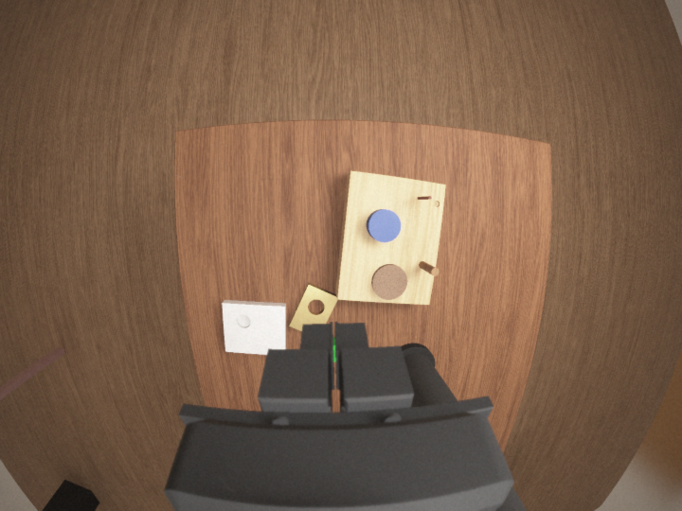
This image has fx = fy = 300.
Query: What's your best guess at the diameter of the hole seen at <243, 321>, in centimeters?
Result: 2.5 cm
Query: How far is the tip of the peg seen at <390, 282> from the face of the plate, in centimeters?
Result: 0.8 cm
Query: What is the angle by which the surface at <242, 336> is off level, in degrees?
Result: 0°
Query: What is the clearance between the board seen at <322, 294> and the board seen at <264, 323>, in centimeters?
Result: 0.6 cm
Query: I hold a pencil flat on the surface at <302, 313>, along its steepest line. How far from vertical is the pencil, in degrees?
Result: 89°
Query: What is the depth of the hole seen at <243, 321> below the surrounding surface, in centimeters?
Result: 0.8 cm
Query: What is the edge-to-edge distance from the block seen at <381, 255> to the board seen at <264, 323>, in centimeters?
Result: 8.4 cm
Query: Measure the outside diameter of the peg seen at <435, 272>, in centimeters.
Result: 1.2 cm
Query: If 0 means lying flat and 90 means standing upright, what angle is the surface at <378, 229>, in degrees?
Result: 0°
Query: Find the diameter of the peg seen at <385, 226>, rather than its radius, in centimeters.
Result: 4.7 cm
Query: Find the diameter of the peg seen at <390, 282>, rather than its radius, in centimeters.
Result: 5.4 cm
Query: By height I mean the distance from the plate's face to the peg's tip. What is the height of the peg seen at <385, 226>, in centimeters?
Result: 2.1 cm
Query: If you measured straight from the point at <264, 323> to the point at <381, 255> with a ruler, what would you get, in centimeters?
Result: 21.7 cm
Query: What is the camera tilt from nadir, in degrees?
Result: 11°
